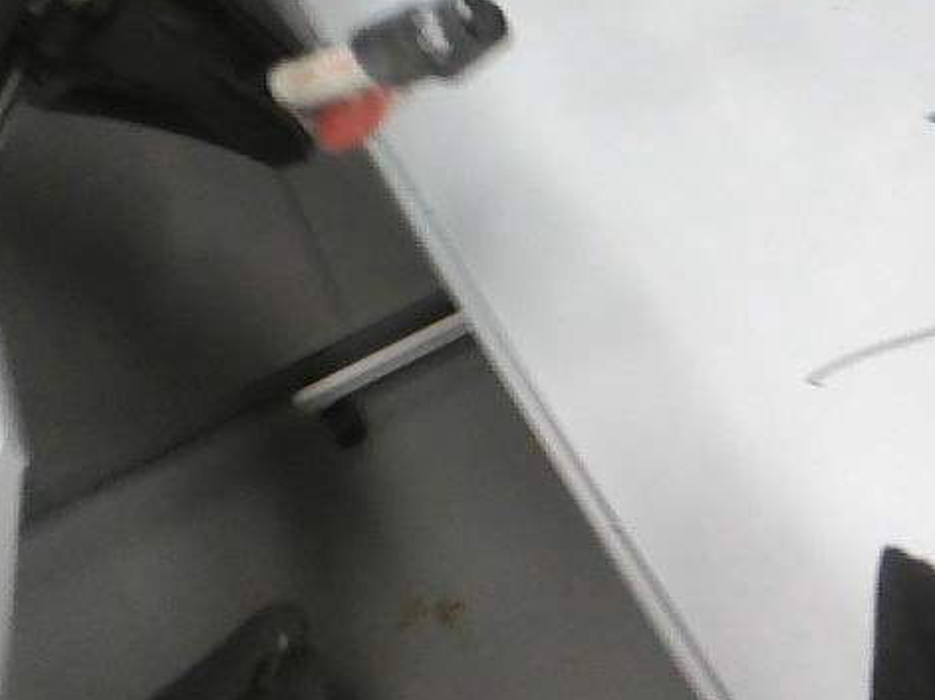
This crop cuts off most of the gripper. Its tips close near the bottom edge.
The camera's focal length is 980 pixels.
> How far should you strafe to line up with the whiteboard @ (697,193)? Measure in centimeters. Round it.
right 5
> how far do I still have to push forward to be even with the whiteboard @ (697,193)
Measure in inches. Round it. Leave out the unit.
14
